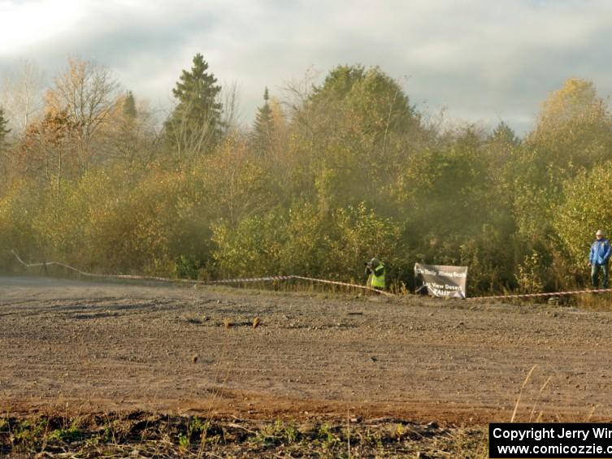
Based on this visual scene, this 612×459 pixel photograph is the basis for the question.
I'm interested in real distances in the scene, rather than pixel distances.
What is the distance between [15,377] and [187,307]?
8.35 meters

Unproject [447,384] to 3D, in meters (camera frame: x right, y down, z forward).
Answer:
(1.93, 2.12, 9.94)

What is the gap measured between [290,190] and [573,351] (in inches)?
813

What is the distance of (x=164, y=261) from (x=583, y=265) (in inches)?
649

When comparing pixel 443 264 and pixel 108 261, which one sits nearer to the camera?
pixel 443 264

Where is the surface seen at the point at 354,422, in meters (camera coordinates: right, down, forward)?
(0.52, 2.05, 7.72)

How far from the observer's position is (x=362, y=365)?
11212mm

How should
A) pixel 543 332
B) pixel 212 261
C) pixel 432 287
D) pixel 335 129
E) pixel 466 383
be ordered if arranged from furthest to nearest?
1. pixel 335 129
2. pixel 212 261
3. pixel 432 287
4. pixel 543 332
5. pixel 466 383

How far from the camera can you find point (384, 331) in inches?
580

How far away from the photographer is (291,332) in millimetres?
14317

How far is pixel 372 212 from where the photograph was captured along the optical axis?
26.9 meters

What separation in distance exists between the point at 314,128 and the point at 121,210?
11166 millimetres

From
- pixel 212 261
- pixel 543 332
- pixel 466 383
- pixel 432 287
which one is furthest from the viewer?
pixel 212 261

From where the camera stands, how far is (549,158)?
31.4m

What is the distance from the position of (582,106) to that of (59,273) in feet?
123

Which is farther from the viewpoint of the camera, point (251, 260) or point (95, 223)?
point (95, 223)

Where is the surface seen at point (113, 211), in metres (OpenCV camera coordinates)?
(-8.74, -0.81, 32.70)

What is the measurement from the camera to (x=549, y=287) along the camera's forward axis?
978 inches

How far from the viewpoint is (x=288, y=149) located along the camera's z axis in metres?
35.8

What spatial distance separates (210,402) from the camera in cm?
868

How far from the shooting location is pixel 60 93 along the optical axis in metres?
50.9

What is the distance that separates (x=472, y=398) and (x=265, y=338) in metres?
5.27

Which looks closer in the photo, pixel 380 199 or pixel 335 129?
pixel 380 199
